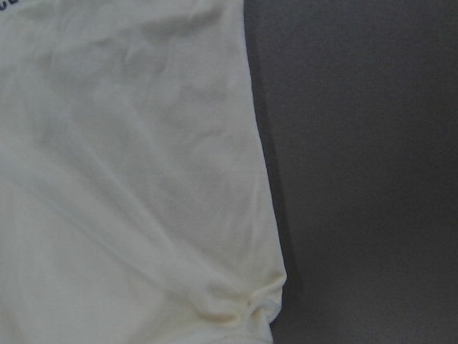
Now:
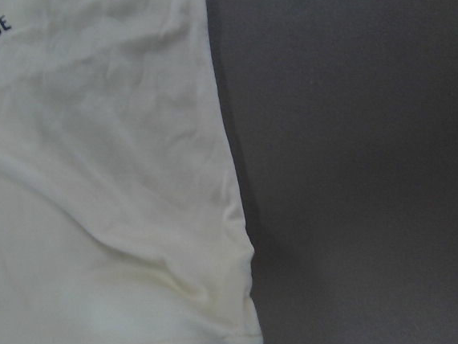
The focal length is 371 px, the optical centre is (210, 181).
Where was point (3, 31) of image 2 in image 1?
[9, 5]
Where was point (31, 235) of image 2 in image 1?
[30, 238]
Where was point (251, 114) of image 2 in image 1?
[289, 112]
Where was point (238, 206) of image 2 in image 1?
[270, 218]
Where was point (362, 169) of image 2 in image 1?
[415, 182]
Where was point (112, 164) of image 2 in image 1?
[127, 162]
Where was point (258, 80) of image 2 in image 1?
[300, 74]
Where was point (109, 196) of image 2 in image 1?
[121, 198]
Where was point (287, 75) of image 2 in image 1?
[333, 70]
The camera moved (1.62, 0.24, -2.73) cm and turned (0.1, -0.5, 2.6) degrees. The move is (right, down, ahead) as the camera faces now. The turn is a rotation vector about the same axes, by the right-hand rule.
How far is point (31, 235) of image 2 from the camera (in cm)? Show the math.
In image 1: (30, 238)
Lens distortion: small
Without the rotation = (30, 238) rotated by (-0.1, 0.5, -2.6) degrees = (37, 246)
Disparity in y = 246 − 235 = 11 px
Pixels from centre = 246 − 181 = 65 px
Depth = (focal length × move down − pixels from centre × move ahead) / disparity = (371 × 0.24 − 65 × (-2.73)) / 11 = (89.04 − (-177.45)) / 11 = 266.49 / 11 = 24.2 cm
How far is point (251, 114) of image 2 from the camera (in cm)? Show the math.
In image 1: (289, 112)
Lens distortion: small
Without the rotation = (289, 112) rotated by (-0.1, 0.5, -2.6) degrees = (289, 109)
Disparity in x = 289 − 251 = 38 px
Pixels from centre = 289 − 210 = 79 px
Depth = (focal length × move right − pixels from centre × move ahead) / disparity = (371 × 1.62 − 79 × (-2.73)) / 38 = (601.02 − (-215.67)) / 38 = 816.69 / 38 = 21.5 cm
